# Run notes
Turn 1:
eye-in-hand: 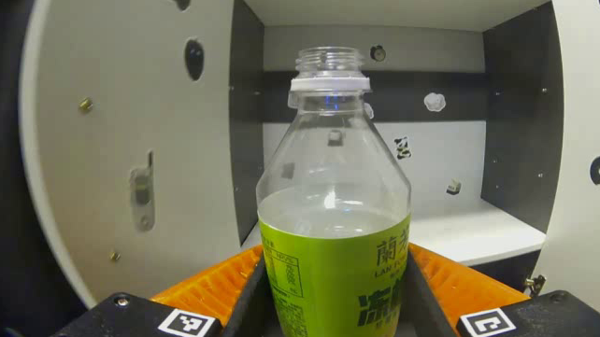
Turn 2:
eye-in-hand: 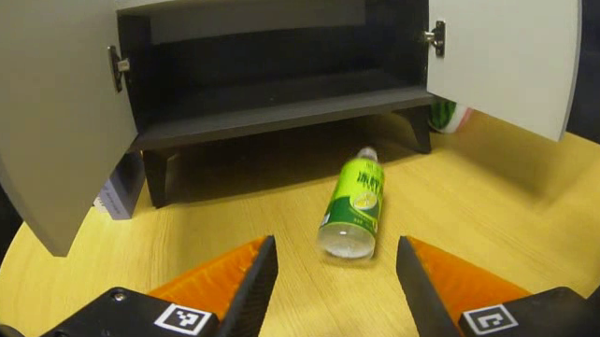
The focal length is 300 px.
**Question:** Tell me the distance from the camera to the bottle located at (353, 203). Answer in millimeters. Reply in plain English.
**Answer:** The range from the camera to the bottle located at (353, 203) is 313 millimetres.

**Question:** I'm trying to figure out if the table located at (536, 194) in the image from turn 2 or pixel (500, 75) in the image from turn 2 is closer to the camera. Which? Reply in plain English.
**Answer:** Of the table located at (536, 194) in the image from turn 2 and pixel (500, 75) in the image from turn 2, nearest the camera position is pixel (500, 75) in the image from turn 2.

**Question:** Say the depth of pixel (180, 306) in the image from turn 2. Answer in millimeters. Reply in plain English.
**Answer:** From the lens, pixel (180, 306) in the image from turn 2 is about 83 millimetres away.

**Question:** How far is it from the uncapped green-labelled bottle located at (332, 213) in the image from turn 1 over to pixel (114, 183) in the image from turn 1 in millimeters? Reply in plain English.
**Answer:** The vector from the uncapped green-labelled bottle located at (332, 213) in the image from turn 1 to pixel (114, 183) in the image from turn 1 has a length of 122 millimetres.

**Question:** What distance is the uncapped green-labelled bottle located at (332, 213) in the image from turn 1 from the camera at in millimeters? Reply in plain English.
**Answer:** The picture puts the uncapped green-labelled bottle located at (332, 213) in the image from turn 1 at a depth of 102 millimetres.

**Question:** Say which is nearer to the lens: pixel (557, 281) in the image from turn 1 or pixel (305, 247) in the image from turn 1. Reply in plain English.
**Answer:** Comparing pixel (557, 281) in the image from turn 1 with pixel (305, 247) in the image from turn 1, the nearer to the camera is pixel (305, 247) in the image from turn 1.

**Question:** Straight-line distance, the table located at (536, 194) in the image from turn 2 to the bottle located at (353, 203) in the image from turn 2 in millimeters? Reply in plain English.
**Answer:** A string stretched from the table located at (536, 194) in the image from turn 2 to the bottle located at (353, 203) in the image from turn 2 would measure 301 millimetres.

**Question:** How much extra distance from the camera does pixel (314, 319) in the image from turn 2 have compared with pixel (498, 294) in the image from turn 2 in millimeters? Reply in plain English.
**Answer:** Pixel (314, 319) in the image from turn 2 is more remote from the camera than pixel (498, 294) in the image from turn 2 by 164 millimetres.

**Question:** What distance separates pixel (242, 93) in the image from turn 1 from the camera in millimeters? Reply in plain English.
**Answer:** Seen from the camera, pixel (242, 93) in the image from turn 1 lies at a depth of 428 millimetres.

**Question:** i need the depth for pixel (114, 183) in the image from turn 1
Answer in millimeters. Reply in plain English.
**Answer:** The distance from the camera to pixel (114, 183) in the image from turn 1 is 144 millimetres.

